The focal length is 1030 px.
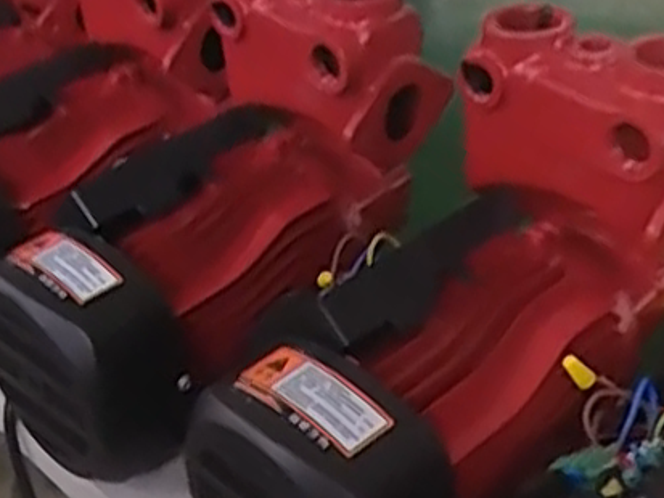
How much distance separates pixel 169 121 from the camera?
0.64m

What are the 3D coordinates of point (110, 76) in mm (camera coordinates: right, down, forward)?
(-138, -107, 642)

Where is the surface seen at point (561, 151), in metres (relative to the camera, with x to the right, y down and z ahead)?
(0.100, -0.042, 0.455)

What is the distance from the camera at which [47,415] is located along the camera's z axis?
20.48 inches

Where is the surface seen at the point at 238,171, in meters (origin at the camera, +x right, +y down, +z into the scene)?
(-0.050, -0.042, 0.553)

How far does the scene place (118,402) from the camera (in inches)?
18.64

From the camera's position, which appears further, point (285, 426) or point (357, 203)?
point (357, 203)

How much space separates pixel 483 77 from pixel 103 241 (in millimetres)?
196

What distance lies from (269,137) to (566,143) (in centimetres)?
18.3

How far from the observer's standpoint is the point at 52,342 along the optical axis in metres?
0.48

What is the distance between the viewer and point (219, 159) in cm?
55.5

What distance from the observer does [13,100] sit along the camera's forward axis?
2.009 feet

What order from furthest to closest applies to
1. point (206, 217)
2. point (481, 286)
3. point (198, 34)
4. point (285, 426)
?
point (198, 34)
point (206, 217)
point (481, 286)
point (285, 426)

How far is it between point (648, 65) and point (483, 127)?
82 millimetres

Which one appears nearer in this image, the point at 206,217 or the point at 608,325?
the point at 608,325

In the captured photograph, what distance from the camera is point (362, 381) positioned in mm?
403

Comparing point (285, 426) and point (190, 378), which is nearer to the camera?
point (285, 426)

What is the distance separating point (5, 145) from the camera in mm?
594

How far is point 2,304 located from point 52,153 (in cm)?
13.3

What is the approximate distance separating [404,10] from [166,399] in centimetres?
22.2

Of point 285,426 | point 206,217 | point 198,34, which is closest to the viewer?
point 285,426

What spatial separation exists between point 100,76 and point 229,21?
0.393 ft

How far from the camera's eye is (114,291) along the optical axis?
0.47 meters
